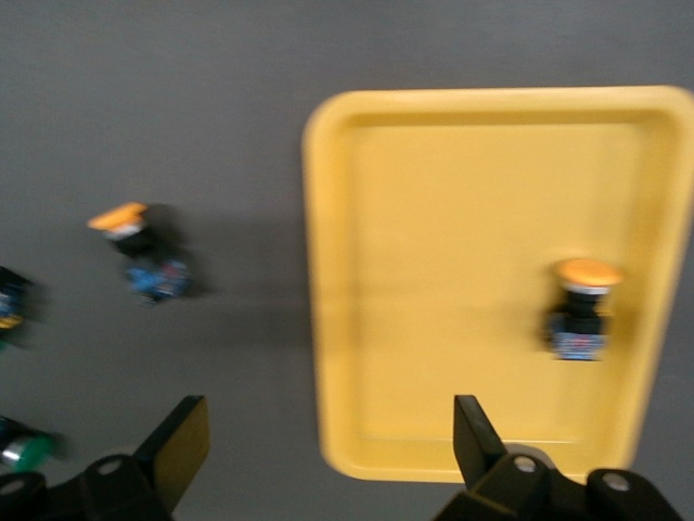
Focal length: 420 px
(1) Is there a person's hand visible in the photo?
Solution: No, there is no hand in view.
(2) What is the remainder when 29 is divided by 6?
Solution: 5
(3) What is the depth value of the point at <221, 399>? Roughly is fine.
Solution: approx. 16in
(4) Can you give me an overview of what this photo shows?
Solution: A robot's or hand-held gripper's black fingers reach in from the bottom of the view, over a dark grey surface. A yellow tray sits on the right with a small orange-topped object inside it. More small, dark objects with coloured parts lie on the surface to the left, and the picture is a little blurry.
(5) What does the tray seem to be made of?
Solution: Plastic
(6) Can you tell how far the yellow button @ <581, 308> is from the camera? Roughly is fine.
Solution: approx. 12in
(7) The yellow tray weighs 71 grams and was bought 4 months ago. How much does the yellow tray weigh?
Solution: 71 grams
